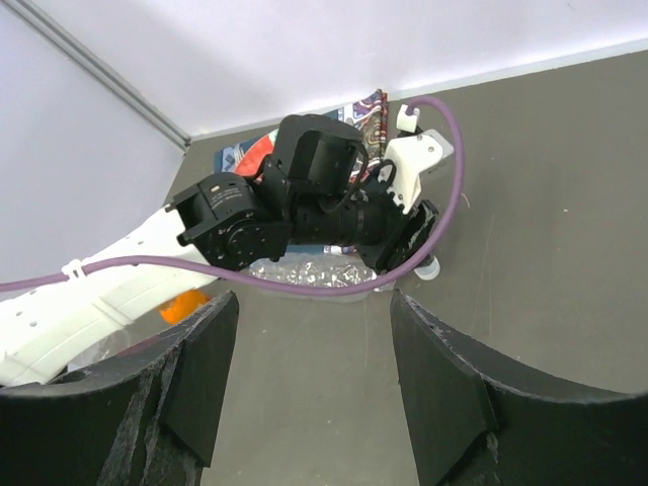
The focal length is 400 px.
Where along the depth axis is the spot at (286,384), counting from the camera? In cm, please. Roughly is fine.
Roughly 53cm.
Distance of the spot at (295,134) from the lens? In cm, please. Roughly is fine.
Depth: 32cm.
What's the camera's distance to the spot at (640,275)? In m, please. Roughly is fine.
0.39m from the camera.
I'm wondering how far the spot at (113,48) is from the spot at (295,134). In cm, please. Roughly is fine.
I get 69cm.
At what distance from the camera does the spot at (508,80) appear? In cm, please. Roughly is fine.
That's 57cm.
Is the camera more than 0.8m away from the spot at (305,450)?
nope
